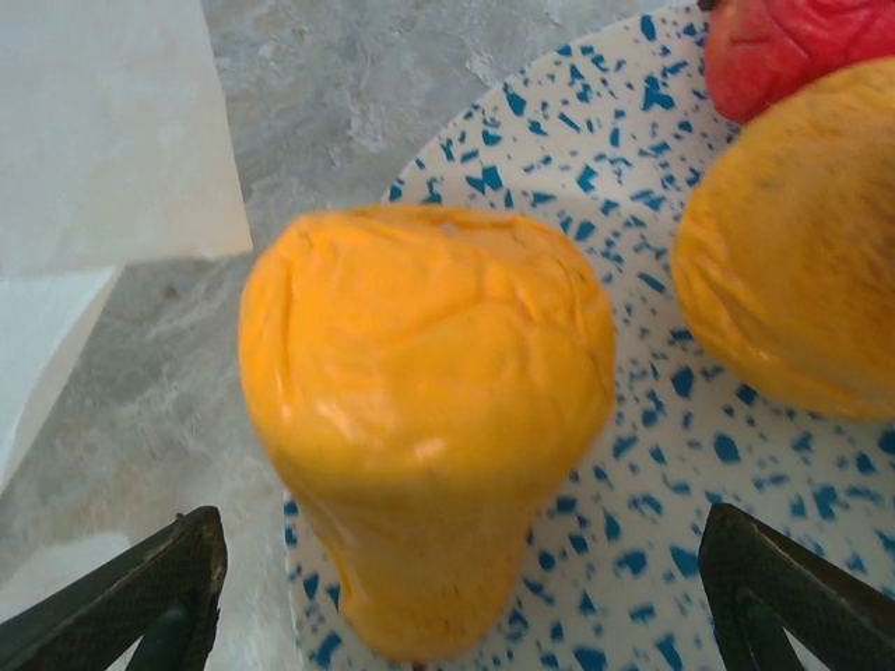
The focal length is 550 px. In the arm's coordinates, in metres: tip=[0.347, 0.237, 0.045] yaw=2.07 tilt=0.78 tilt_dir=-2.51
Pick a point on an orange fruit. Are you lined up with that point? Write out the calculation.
Orange fruit: pixel (420, 434)
Where the gripper would land if lowered straight down: (464, 536)
Gap right in the picture: about -0.002 m
Gap up in the picture: about 0.013 m
Picture right, in the arm's axes = (cos(yaw), sin(yaw)) = (cos(2.07), sin(2.07)) = (-0.479, 0.878)
Picture up, in the arm's axes = (-sin(yaw), cos(yaw)) = (-0.878, -0.479)
Move = gap right * picture right + gap up * picture up = -0.002 * (-0.479, 0.878) + 0.013 * (-0.878, -0.479) = (-0.010, -0.008) m
Goal = tip + move = (0.347, 0.237) + (-0.010, -0.008) = (0.337, 0.229) m
Distance to move = sqrt((-0.010)^2 + (-0.008)^2) = 0.013 m
Lined up (within 0.02 m)? 0.013 < 0.02, so yes
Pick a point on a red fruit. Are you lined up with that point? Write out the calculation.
Red fruit: pixel (797, 49)
Where the gripper would land if lowered straight down: (464, 536)
Gap right in the picture: about 0.068 m
Gap up in the picture: about 0.092 m
Picture right, in the arm's axes = (cos(yaw), sin(yaw)) = (cos(2.07), sin(2.07)) = (-0.479, 0.878)
Picture up, in the arm's axes = (-sin(yaw), cos(yaw)) = (-0.878, -0.479)
Move = gap right * picture right + gap up * picture up = 0.068 * (-0.479, 0.878) + 0.092 * (-0.878, -0.479) = (-0.113, 0.016) m
Goal = tip + move = (0.347, 0.237) + (-0.113, 0.016) = (0.234, 0.253) m
Distance to move = sqrt((-0.113)^2 + 0.016^2) = 0.114 m
Lined up (within 0.02 m)? 0.114 >= 0.02, so no
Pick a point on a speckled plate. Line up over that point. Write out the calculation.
Speckled plate: pixel (629, 168)
Where the gripper would land if lowered straight down: (464, 536)
Gap right in the picture: about 0.041 m
Gap up in the picture: about 0.093 m
Picture right, in the arm's axes = (cos(yaw), sin(yaw)) = (cos(2.07), sin(2.07)) = (-0.479, 0.878)
Picture up, in the arm's axes = (-sin(yaw), cos(yaw)) = (-0.878, -0.479)
Move = gap right * picture right + gap up * picture up = 0.041 * (-0.479, 0.878) + 0.093 * (-0.878, -0.479) = (-0.101, -0.009) m
Goal = tip + move = (0.347, 0.237) + (-0.101, -0.009) = (0.246, 0.228) m
Distance to move = sqrt((-0.101)^2 + (-0.009)^2) = 0.101 m
Lined up to begin with (within 0.02 m)? 0.101 >= 0.02, so no
